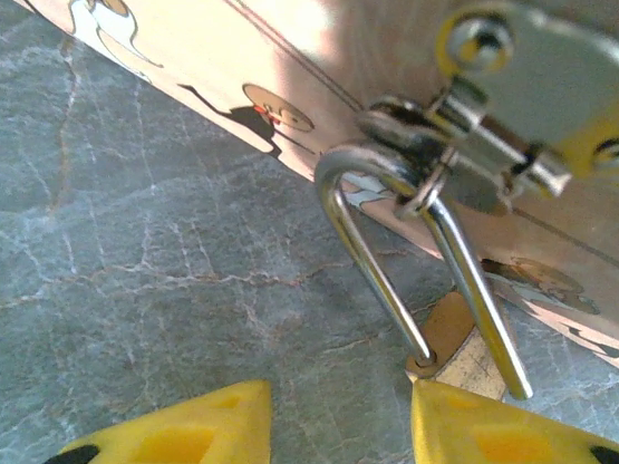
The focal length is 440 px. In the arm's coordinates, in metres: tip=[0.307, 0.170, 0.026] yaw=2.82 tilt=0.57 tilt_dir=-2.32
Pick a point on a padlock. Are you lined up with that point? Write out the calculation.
Padlock: pixel (455, 336)
Spot straight below the gripper: (330, 385)
Error right in the picture ≈ 0.024 m
Error up in the picture ≈ 0.013 m
Picture right, in the arm's axes = (cos(yaw), sin(yaw)) = (cos(2.82), sin(2.82)) = (-0.949, 0.316)
Picture up, in the arm's axes = (-sin(yaw), cos(yaw)) = (-0.316, -0.949)
Move = error right × picture right + error up × picture up = 0.024 × (-0.949, 0.316) + 0.013 × (-0.316, -0.949) = (-0.027, -0.005) m
Goal = tip + move = (0.307, 0.170) + (-0.027, -0.005) = (0.280, 0.165) m
Length of the move = √((-0.027)² + (-0.005)²) = 0.027 m
Lined up (within 0.02 m)? 0.027 ≥ 0.02, so no
